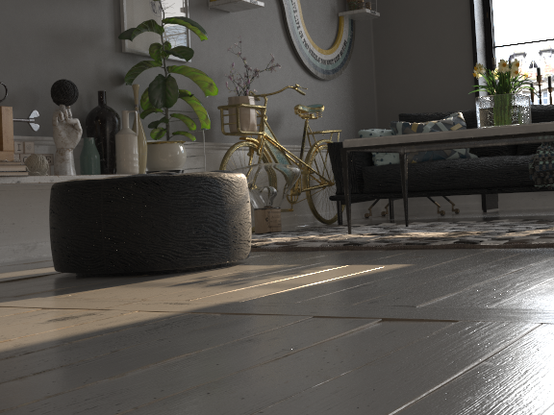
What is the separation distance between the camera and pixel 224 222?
3.02 meters

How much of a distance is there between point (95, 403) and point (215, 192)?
189cm

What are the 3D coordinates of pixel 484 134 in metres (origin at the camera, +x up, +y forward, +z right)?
(0.34, 3.90, 0.97)

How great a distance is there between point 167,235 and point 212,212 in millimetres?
177

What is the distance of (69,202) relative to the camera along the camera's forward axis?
298cm

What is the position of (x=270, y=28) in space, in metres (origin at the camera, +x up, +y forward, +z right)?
(1.30, 6.10, -0.05)

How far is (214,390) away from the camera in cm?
115

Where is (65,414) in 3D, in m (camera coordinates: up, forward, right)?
(-0.25, 1.08, -0.26)

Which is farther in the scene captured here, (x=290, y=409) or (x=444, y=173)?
(x=444, y=173)

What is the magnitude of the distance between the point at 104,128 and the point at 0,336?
281 centimetres

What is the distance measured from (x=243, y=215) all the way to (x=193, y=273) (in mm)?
319

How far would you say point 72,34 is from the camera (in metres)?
4.53

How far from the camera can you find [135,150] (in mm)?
4462

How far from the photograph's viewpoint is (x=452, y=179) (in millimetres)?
5289

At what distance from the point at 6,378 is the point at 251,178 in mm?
3761

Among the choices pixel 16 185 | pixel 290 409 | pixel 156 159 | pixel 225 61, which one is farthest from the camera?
pixel 225 61

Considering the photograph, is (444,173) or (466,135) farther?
(444,173)

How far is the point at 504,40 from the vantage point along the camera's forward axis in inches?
1493

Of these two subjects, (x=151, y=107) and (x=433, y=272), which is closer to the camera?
(x=433, y=272)

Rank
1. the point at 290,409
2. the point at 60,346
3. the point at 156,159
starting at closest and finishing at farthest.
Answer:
the point at 290,409, the point at 60,346, the point at 156,159

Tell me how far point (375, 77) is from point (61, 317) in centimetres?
580

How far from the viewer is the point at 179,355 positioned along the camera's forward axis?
141 cm

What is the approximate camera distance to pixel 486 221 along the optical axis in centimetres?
495
